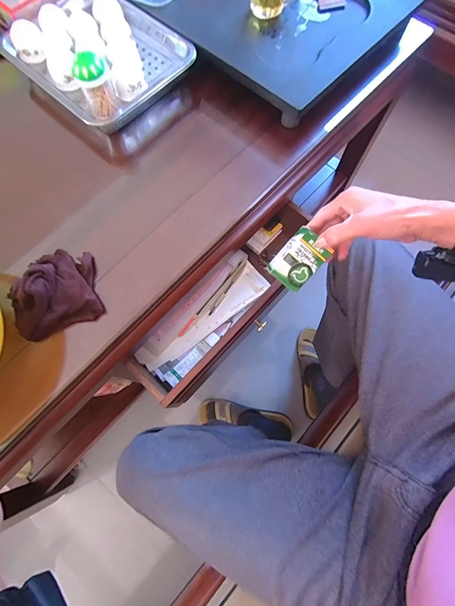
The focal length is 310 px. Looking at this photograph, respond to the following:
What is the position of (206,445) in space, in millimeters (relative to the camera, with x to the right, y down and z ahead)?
(-32, 216, 474)

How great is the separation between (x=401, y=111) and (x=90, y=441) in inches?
56.84

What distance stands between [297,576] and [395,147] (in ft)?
4.268

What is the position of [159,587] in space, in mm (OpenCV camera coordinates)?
(-203, 845, 932)

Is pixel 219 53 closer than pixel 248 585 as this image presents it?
No

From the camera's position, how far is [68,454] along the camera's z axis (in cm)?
80.2

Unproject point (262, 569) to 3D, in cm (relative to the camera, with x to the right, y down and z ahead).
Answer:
(4.2, 31.6, 37.2)

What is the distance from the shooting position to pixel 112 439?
3.040 feet

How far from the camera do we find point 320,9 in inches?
22.47

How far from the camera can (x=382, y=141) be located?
3.795 feet

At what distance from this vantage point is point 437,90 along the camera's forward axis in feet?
3.322

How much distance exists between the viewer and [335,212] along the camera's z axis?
0.406m

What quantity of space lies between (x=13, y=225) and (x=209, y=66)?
1.779 feet

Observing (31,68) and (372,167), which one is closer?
(31,68)

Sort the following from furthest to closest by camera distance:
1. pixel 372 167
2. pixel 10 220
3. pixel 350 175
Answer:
pixel 372 167 > pixel 350 175 > pixel 10 220

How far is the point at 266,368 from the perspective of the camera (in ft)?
4.249

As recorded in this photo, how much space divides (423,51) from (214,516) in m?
1.336

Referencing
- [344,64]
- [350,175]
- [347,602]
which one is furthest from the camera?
[350,175]

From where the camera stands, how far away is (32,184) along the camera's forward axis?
2.380 ft

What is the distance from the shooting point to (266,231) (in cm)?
67.6

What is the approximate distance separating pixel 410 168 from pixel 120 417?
1.338 m

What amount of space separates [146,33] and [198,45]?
0.124m
